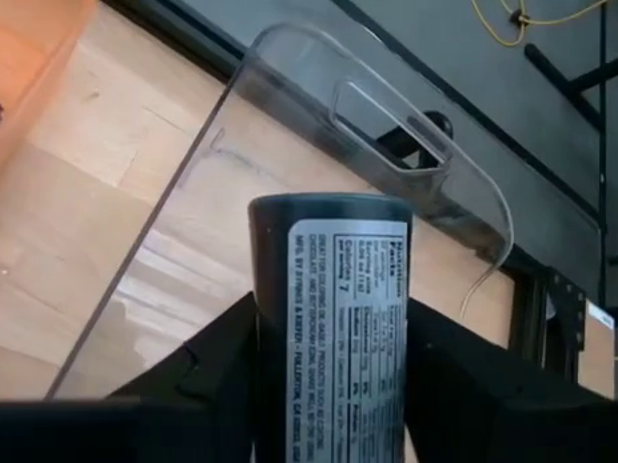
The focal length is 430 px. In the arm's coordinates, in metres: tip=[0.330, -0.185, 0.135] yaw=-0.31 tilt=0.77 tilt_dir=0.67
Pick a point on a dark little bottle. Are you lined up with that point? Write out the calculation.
Dark little bottle: at (330, 307)
Spot straight below the gripper: (175, 331)
Gap right in the image ≈ -0.019 m (as if seen from straight overhead; perspective puts the point's pixel right of the landing spot)
Gap up in the image ≈ -0.003 m
Image right, in the arm's axes = (cos(yaw), sin(yaw)) = (cos(-0.31), sin(-0.31)) = (0.952, -0.305)
Image up, in the arm's axes = (-sin(yaw), cos(yaw)) = (0.305, 0.952)
Move = gap right × image right + gap up × image up = -0.019 × (0.952, -0.305) + (-0.003) × (0.305, 0.952) = (-0.019, 0.003) m
Goal = tip + move = (0.330, -0.185) + (-0.019, 0.003) = (0.311, -0.182) m
Length of the move = √((-0.019)² + 0.003²) = 0.019 m
Lined up (within 0.02 m)? 0.019 < 0.02, so yes
